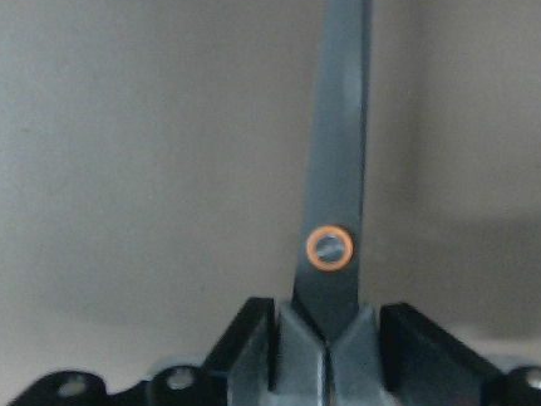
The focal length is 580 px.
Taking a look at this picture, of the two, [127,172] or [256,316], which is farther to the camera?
[127,172]

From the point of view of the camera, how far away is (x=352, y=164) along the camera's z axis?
134 millimetres

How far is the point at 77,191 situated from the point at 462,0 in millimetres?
111

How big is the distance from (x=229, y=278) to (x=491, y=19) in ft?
0.31

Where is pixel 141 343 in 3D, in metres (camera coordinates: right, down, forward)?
(-0.037, 0.040, 0.168)

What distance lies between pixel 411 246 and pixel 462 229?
1.4 cm

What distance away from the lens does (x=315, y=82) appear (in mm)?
136

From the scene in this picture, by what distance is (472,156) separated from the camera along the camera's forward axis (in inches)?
5.71

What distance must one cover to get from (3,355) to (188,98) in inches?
3.75

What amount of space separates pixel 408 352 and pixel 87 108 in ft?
0.33

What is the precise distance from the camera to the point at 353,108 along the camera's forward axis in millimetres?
133

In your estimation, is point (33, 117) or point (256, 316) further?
point (33, 117)

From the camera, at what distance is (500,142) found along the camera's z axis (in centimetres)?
14.3

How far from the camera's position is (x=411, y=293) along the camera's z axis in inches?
6.12

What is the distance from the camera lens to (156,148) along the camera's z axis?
15.5 centimetres

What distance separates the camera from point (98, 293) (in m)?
0.17

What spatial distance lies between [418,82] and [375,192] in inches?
1.18

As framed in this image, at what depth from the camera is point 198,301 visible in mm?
163

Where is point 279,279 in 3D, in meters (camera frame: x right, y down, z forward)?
(0.002, 0.021, 0.158)

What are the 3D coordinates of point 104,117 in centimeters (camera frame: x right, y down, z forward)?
(-4.4, -2.3, 15.5)

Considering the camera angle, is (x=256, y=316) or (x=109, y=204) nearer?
(x=256, y=316)
